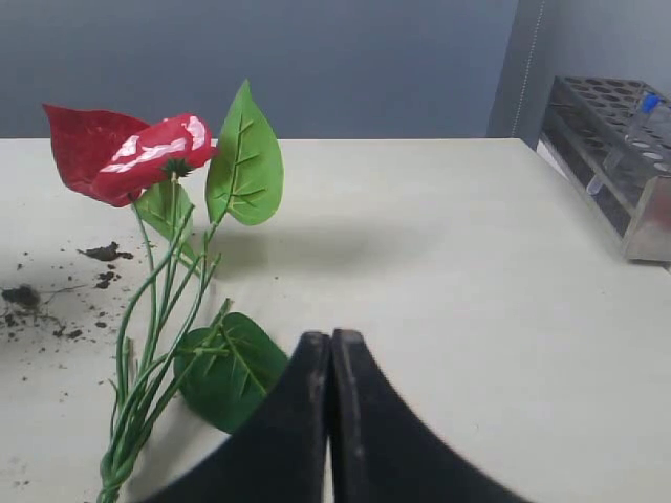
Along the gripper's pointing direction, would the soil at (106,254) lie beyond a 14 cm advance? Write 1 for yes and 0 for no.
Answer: 1
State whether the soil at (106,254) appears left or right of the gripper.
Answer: Left.
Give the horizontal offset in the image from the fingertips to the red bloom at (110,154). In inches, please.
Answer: 7.4 in left.
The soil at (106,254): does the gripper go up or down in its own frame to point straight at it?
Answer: Down.
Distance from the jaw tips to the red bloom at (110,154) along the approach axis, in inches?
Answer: 13.6 in.
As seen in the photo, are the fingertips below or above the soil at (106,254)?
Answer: Below.
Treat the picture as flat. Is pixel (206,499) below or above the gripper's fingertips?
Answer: Below.
